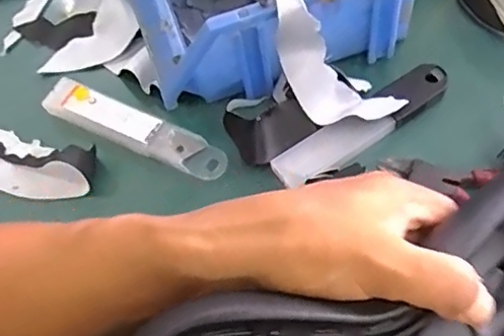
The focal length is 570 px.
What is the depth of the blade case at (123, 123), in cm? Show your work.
Edge pixels: (49, 92), (226, 170)
Actual size ≈ 12.3 cm
Size in the image = √((226 - 49)² + (170 - 92)²) = 193 px
Distance = focal length · actual size / size in the image = 570 · 12.3 / 193 = 36.3 cm
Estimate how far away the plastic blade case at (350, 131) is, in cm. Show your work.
Edge pixels: (279, 180), (445, 71)
Actual size ≈ 12.5 cm
Size in the image = √((445 - 279)² + (180 - 71)²) = 199 px
Distance = focal length · actual size / size in the image = 570 · 12.5 / 199 = 35.8 cm
